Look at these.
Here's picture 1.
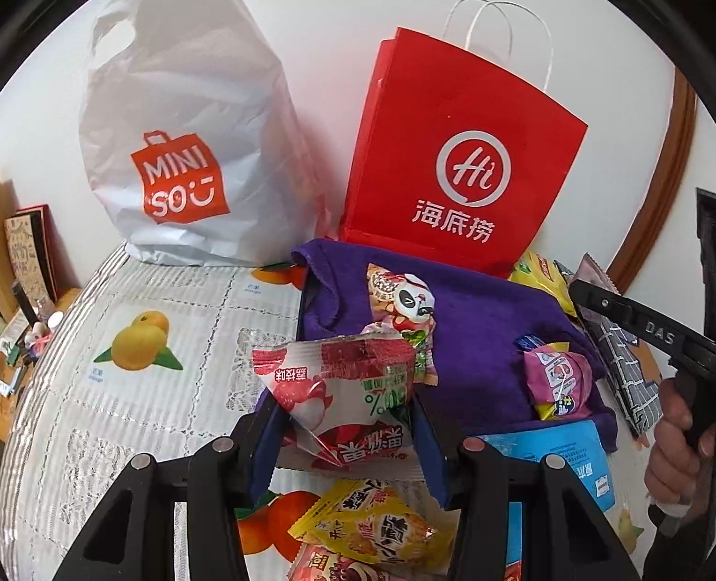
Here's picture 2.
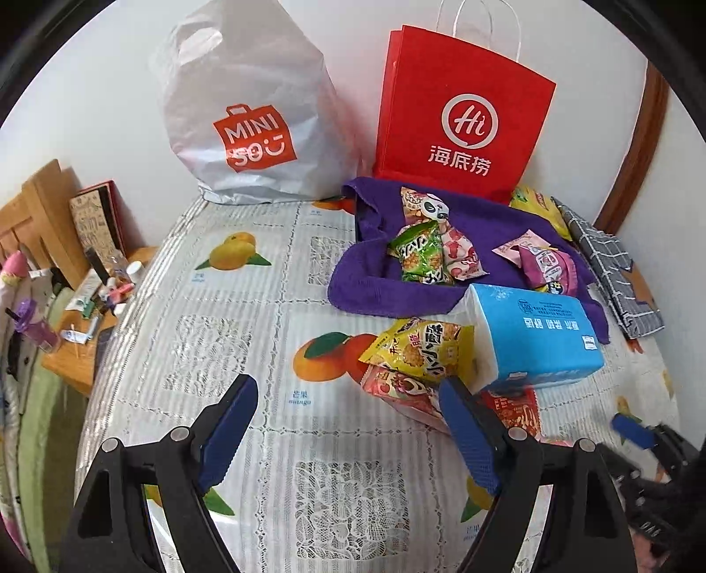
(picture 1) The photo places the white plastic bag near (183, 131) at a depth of 16.7 centimetres.
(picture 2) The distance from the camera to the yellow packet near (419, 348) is 19.3 centimetres.
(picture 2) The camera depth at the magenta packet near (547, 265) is 24.8 centimetres.
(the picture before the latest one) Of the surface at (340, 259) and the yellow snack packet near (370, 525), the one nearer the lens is the yellow snack packet near (370, 525).
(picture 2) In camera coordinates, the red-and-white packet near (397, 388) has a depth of 18.6 centimetres.
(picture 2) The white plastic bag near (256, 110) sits 23.3 centimetres from the camera.
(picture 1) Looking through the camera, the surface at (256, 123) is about 18.6 centimetres away.
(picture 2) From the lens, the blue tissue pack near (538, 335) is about 18.1 centimetres away.
